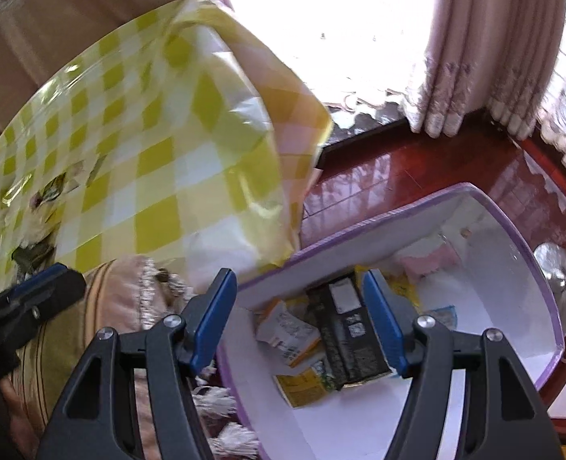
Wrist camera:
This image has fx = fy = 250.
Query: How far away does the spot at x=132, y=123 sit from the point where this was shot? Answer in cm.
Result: approximately 36 cm
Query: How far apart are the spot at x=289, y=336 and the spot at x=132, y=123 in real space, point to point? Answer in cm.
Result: approximately 42 cm
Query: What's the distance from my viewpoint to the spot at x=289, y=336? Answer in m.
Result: approximately 0.27 m
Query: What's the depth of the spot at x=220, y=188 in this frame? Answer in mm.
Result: approximately 235 mm
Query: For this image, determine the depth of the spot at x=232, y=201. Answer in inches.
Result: approximately 9 in
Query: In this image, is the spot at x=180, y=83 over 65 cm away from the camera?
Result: no
